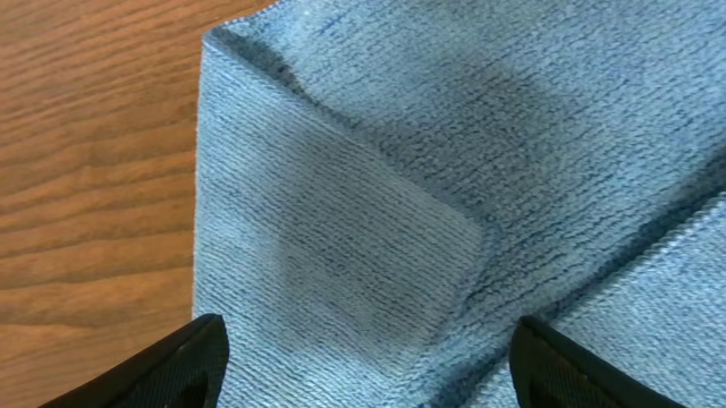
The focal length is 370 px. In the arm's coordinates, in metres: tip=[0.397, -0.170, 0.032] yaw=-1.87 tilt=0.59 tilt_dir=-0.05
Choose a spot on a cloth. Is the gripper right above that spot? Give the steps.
Cloth: at (454, 170)
Spot straight below the gripper: (377, 313)
Gap right in the image ≈ 0.027 m
Gap up in the image ≈ 0.051 m
Image right, in the arm's axes = (cos(yaw), sin(yaw)) = (cos(-1.87), sin(-1.87)) = (-0.295, -0.956)
Image up, in the arm's axes = (-sin(yaw), cos(yaw)) = (0.956, -0.295)
Move = gap right × image right + gap up × image up = 0.027 × (-0.295, -0.956) + 0.051 × (0.956, -0.295) = (0.041, -0.041) m
Goal = tip + move = (0.397, -0.170) + (0.041, -0.041) = (0.438, -0.211) m
Length of the move = √(0.041² + (-0.041)²) = 0.058 m
Lined up (within 0.02 m)? 0.058 ≥ 0.02, so no
